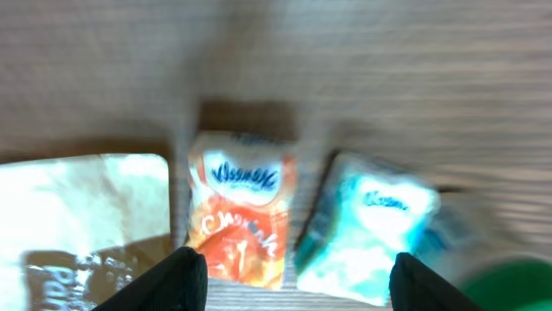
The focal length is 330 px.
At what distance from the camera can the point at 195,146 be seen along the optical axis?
15.3cm

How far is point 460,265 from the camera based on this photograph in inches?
5.38

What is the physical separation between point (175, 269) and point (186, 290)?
0.01 metres

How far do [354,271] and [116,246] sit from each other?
118mm

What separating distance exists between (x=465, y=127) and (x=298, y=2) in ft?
0.36

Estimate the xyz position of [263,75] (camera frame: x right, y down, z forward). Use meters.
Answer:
(-0.006, -0.038, 0.158)

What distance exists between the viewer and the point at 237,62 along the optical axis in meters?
0.15

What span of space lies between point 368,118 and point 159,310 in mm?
131

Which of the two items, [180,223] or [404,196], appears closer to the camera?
[404,196]

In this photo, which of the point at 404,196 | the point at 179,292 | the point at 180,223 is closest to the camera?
the point at 179,292

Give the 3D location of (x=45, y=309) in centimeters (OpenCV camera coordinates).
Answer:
(-11.7, 7.8, 17.5)

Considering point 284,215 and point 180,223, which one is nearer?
point 284,215

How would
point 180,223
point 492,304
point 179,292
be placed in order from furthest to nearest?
1. point 180,223
2. point 492,304
3. point 179,292

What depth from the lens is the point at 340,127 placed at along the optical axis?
17.0 cm

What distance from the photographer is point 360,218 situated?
0.506 ft

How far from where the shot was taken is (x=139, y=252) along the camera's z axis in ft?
0.56

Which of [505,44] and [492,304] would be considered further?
[505,44]

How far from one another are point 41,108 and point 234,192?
0.10m

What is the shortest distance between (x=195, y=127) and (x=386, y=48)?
0.10 m

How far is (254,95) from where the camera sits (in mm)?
162

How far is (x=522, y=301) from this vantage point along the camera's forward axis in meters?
0.11

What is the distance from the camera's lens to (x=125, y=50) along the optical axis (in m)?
0.15

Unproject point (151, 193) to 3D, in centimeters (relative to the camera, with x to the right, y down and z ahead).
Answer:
(-6.0, 1.8, 16.3)
